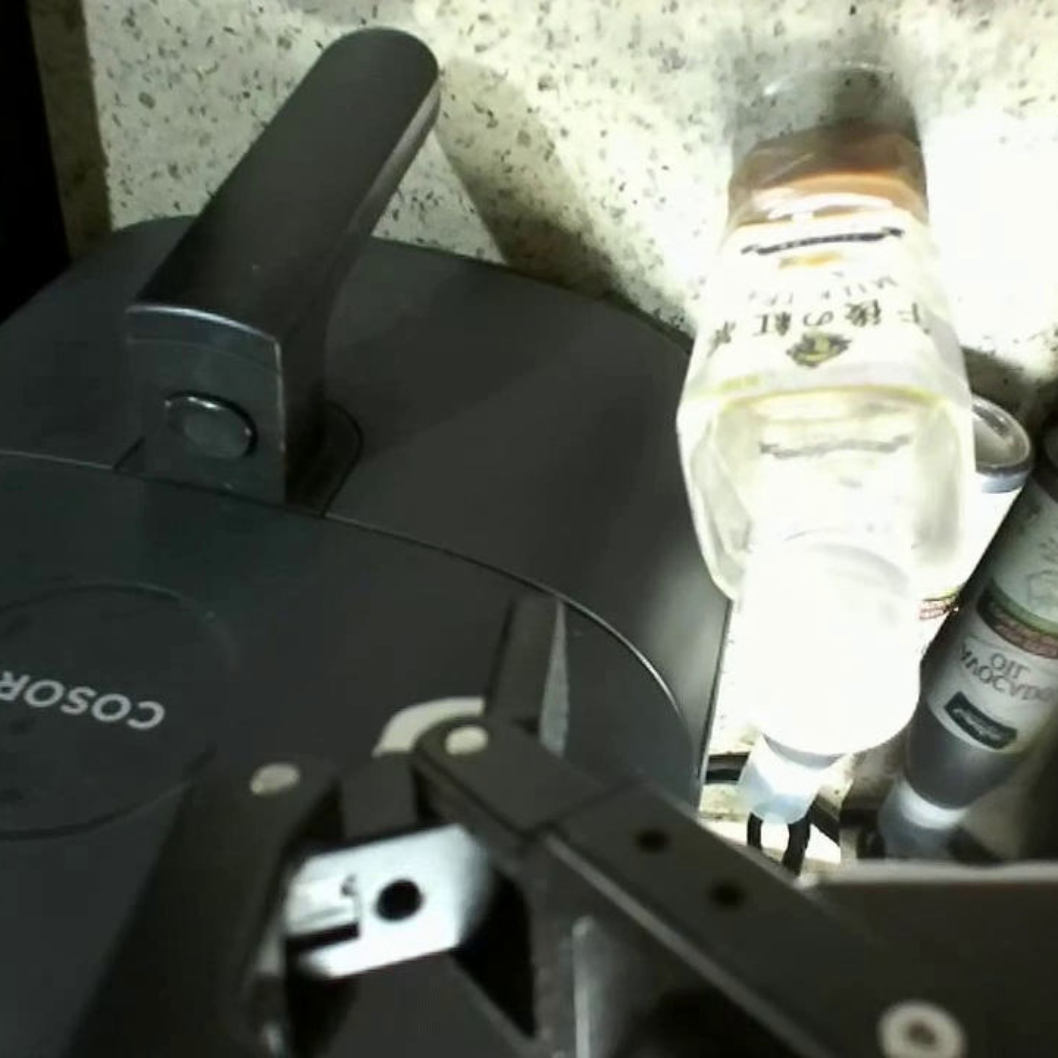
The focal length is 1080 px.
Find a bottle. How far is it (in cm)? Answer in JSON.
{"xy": [825, 401], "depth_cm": 20.9}
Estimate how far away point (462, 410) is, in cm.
29.2
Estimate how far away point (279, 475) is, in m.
0.246
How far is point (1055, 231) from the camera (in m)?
0.345
